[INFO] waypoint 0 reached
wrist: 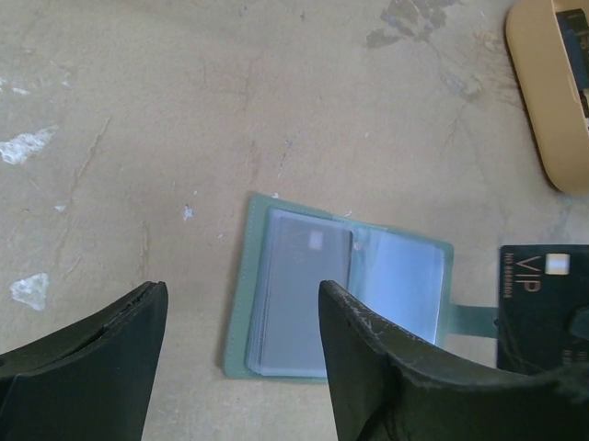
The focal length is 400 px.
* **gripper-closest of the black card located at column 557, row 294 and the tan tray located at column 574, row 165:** The black card
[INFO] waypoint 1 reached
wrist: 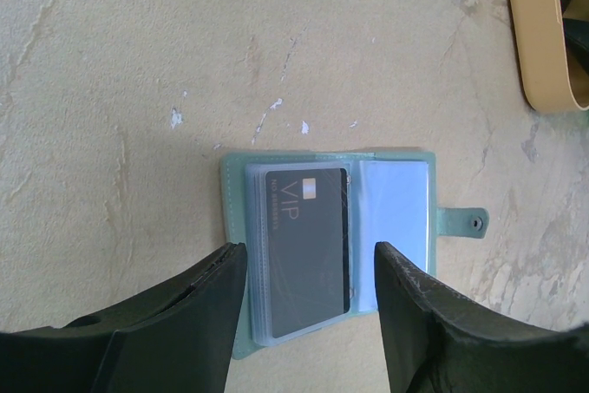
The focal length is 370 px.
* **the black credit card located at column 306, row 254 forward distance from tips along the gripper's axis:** 2.7 cm
